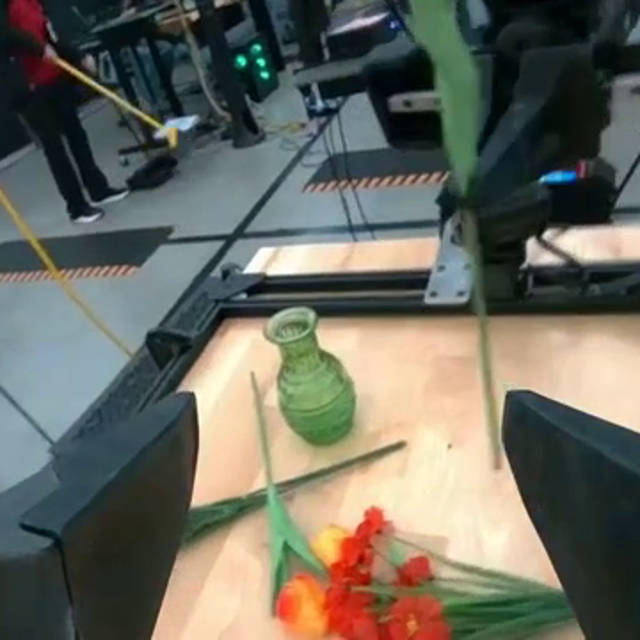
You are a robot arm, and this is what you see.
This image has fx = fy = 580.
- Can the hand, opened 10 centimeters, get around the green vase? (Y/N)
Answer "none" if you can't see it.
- Y.
